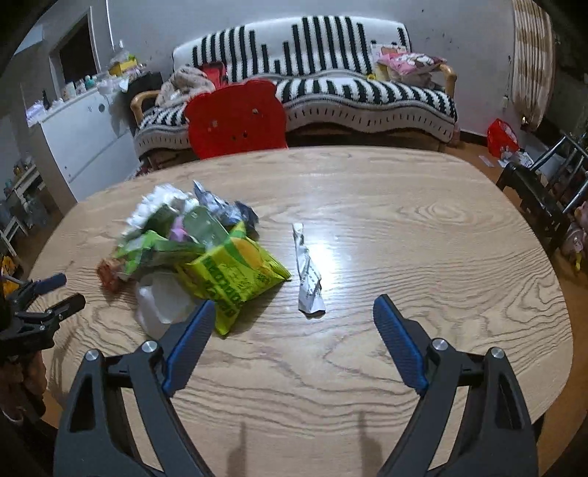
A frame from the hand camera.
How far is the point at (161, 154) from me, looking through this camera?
I'd estimate 99.2 cm.
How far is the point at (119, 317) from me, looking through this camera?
I'd estimate 21.1 cm.
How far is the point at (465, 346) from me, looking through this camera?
I'd estimate 15.3 cm.
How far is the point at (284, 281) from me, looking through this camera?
I'd estimate 23.1 cm.
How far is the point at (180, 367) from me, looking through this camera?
I'd estimate 6.9 cm.
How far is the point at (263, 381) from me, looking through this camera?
I'd estimate 16.4 cm.
